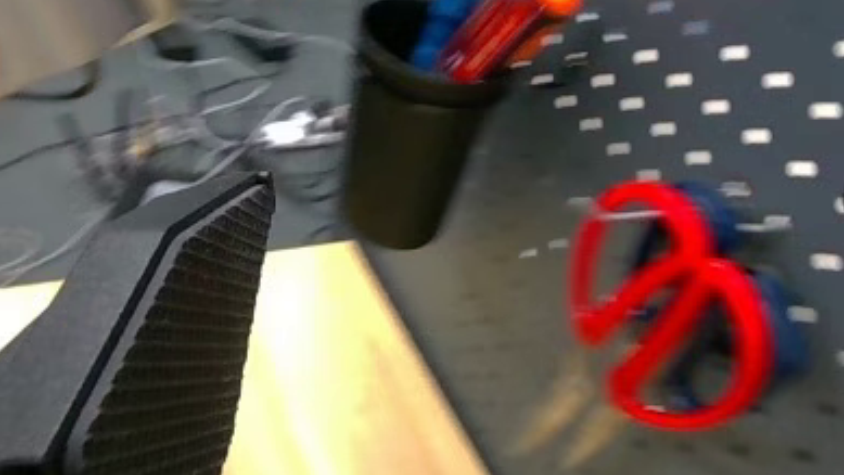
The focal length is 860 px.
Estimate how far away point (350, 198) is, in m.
0.435
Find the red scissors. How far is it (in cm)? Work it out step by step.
Location: (693, 272)
Edges: (605, 191), (724, 422)
Size in pixels = sqrt((724 - 605)**2 + (422 - 191)**2) = 260 px
Real size ~ 8.8 cm
Distance = focal length * real size / size in pixels = 860 * 8.8 / 260 = 29.1 cm
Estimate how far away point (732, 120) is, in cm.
31.1
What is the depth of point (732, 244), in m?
0.295
